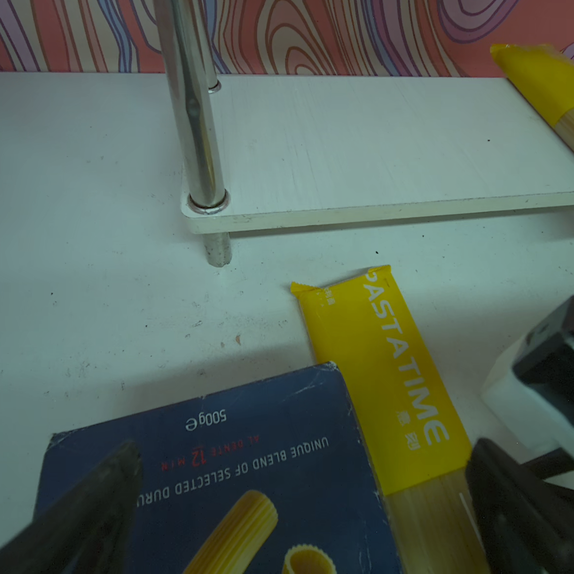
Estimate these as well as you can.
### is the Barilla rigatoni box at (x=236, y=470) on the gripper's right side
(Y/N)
N

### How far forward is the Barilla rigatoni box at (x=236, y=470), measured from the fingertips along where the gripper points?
3.4 cm

